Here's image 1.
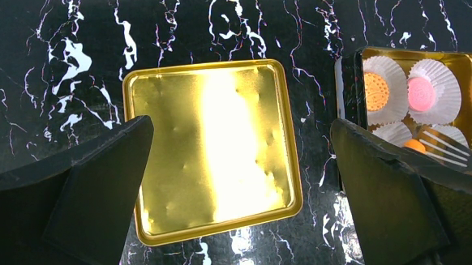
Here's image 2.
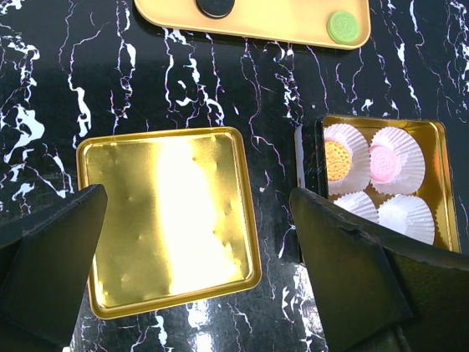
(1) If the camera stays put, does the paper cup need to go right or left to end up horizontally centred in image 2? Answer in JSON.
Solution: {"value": "left"}
